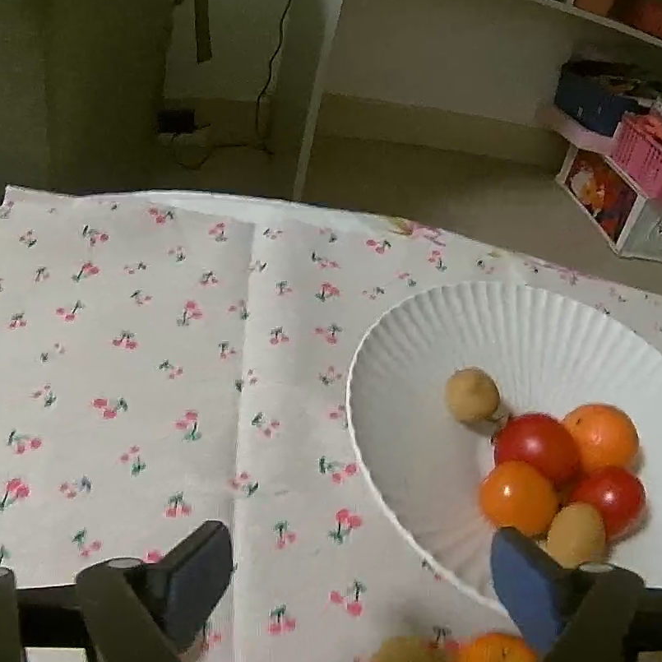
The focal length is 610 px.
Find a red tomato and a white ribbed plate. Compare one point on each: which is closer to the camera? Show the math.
Red tomato: pixel (533, 440), depth ≈ 26.9 cm
White ribbed plate: pixel (551, 350), depth ≈ 33.8 cm
Comparison: 26.9 < 33.8
Answer: red tomato
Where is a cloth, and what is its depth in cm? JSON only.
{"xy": [131, 369], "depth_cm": 29.8}
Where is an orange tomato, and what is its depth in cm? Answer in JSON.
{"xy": [519, 499], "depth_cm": 24.8}
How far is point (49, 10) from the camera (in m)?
0.28
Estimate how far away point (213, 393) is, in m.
0.30
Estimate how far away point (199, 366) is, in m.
0.31
